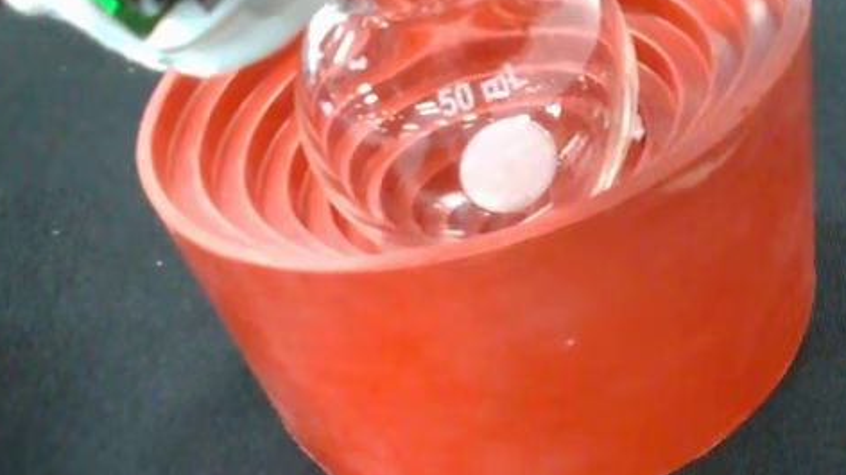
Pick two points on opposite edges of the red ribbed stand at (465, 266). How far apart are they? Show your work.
Physical span ≈ 8.2 cm
Endpoints: (228, 328), (811, 178)
Apparent span = √((811 - 228)² + (328 - 178)²) = 602 px
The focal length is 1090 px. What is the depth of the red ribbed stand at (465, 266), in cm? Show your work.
Depth = focal length · physical span / apparent span = 1090 · 8.2 / 602 = 14.8 cm
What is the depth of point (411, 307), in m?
0.128
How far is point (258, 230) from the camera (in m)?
0.153
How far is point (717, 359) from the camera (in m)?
0.146
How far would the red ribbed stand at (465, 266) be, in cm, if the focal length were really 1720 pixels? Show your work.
Depth = focal length · physical span / apparent span = 1720 · 8.2 / 602 = 23.4 cm
